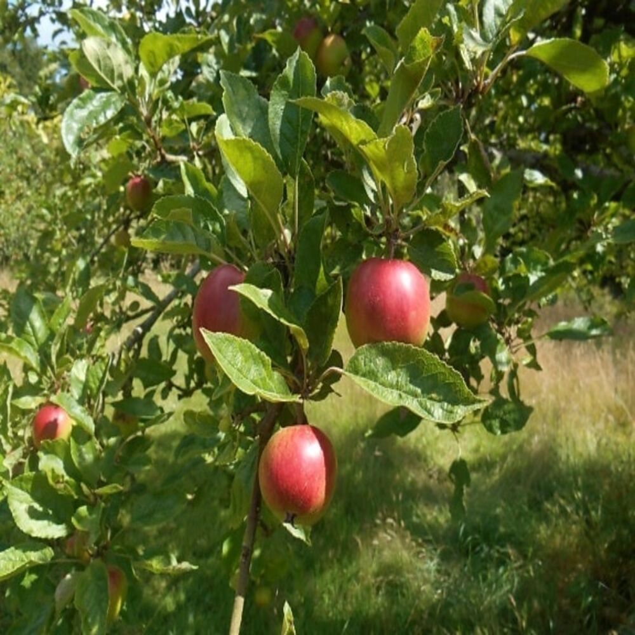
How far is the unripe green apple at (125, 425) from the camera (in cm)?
114.6
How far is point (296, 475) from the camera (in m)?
0.53
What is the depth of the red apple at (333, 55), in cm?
126.4
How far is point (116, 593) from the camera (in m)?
0.81
